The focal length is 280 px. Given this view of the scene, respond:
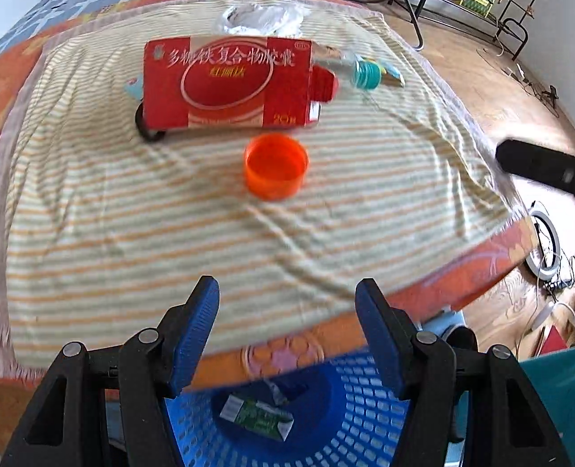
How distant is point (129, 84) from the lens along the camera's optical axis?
0.733ft

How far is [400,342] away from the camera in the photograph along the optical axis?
7.4cm

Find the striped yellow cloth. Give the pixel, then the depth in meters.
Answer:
(195, 216), 0.188 meters

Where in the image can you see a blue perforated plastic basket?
(329,458)

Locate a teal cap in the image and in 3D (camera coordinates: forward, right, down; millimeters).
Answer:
[362,71], at (245, 80, -168)

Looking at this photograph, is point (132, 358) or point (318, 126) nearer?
point (132, 358)

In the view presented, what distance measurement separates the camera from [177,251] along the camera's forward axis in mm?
178

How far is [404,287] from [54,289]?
0.887 feet

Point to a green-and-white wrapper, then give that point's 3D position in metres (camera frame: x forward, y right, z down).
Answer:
(260,415), at (0.350, -0.040, 0.278)

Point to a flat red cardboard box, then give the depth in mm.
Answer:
(230, 85), 186 mm

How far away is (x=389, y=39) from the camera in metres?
0.36

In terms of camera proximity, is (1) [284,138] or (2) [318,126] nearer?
(1) [284,138]

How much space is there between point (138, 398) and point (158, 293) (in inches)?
4.91

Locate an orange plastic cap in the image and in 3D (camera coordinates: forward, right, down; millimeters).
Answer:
(276, 172), at (202, -8, -46)

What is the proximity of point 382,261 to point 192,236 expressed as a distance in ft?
0.47

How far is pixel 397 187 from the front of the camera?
0.23 m

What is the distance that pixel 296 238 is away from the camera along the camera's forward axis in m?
0.20

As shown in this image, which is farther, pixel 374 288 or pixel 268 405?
pixel 268 405

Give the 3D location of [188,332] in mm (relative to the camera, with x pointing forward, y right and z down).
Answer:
(83, -32, 33)

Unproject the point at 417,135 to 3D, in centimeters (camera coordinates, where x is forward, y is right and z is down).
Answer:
(26.8, 14.6, -10.7)

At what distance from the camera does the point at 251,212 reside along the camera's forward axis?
196 mm

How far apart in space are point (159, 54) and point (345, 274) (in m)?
0.22

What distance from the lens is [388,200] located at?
0.742 feet
